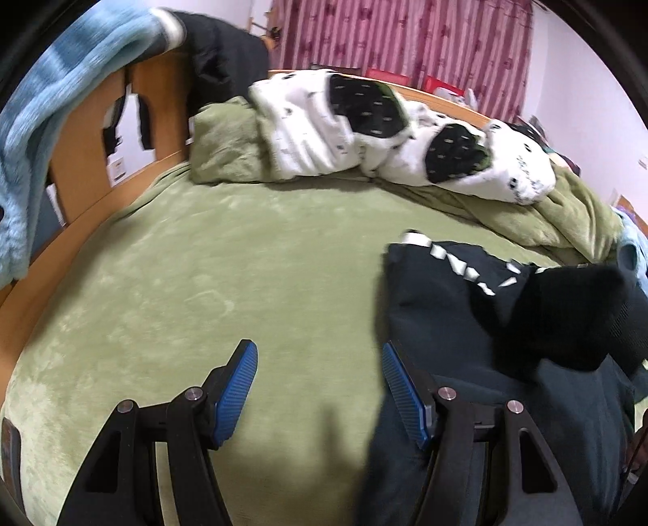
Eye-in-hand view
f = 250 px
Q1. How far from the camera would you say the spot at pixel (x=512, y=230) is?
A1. around 16.7 in

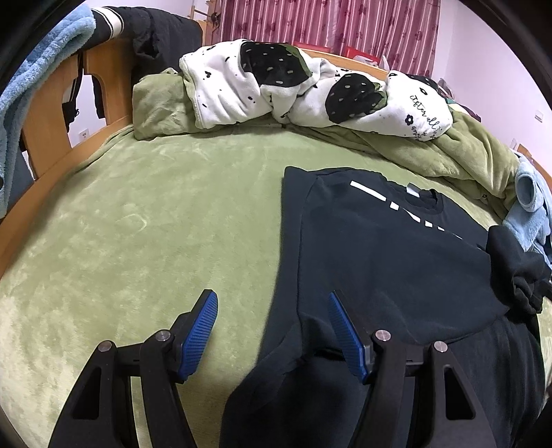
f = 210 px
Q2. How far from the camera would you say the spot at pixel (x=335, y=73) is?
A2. around 15.4 in

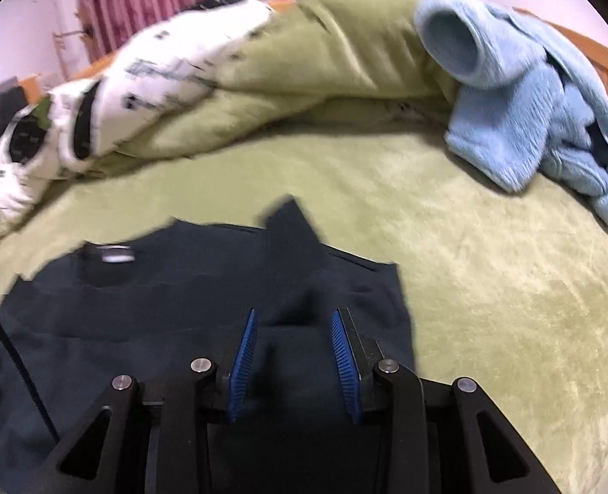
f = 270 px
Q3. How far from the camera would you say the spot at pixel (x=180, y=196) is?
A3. around 12.6 in

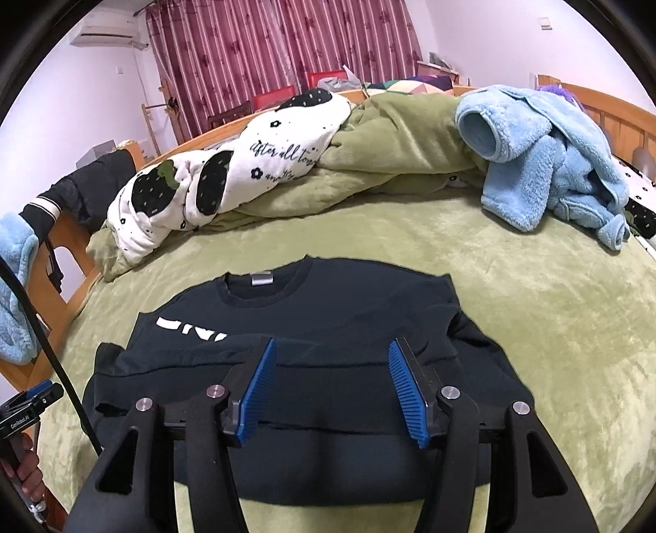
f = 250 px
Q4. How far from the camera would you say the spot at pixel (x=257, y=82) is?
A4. around 63.5 in

